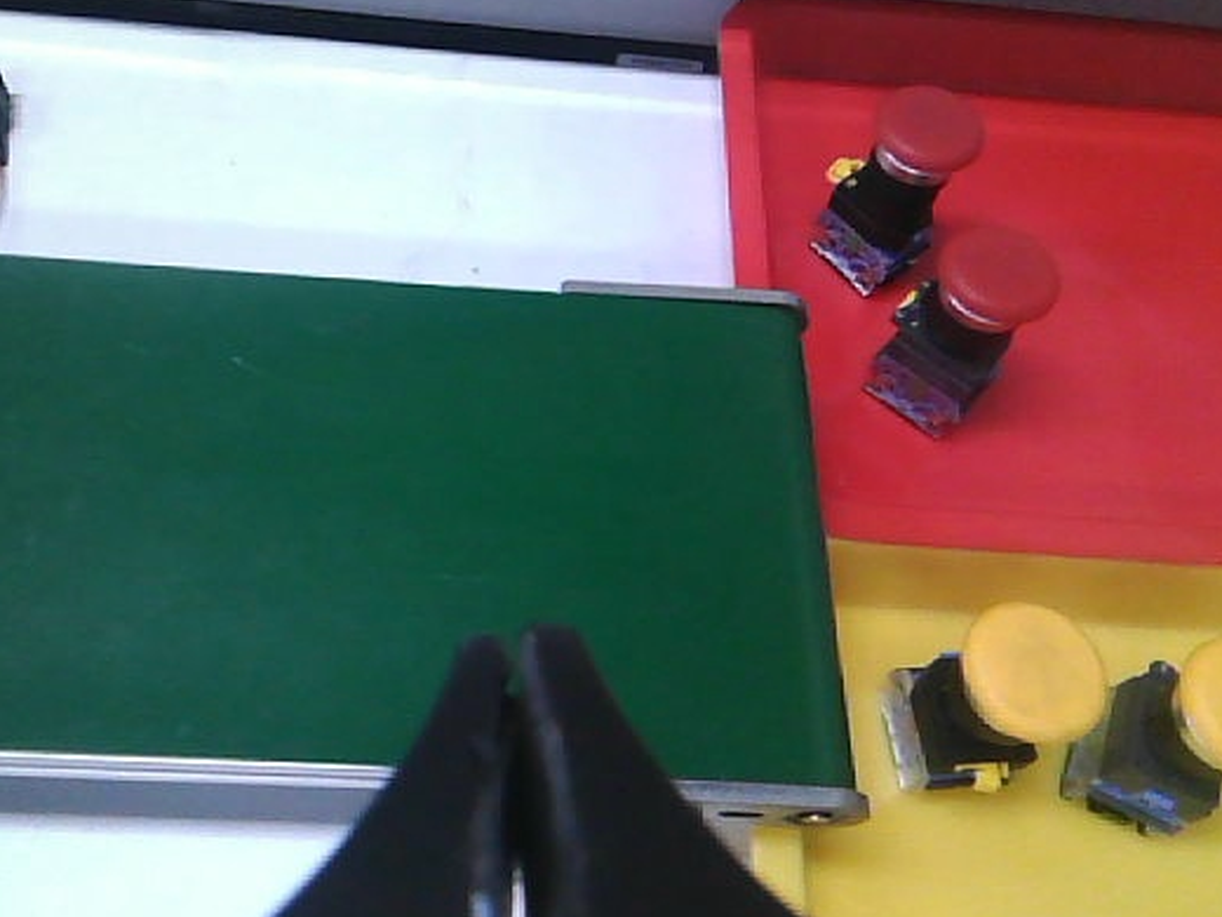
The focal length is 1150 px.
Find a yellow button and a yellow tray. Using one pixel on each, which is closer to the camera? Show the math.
Yellow button: pixel (1032, 671), depth ≈ 30.1 cm
Yellow tray: pixel (1014, 892), depth ≈ 34.3 cm
Depths: 30.1 < 34.3
Closer to the camera: yellow button
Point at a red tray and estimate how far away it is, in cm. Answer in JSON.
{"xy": [1117, 440], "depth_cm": 42.3}
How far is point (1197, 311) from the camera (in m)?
0.456
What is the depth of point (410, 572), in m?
0.314
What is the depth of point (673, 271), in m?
0.456
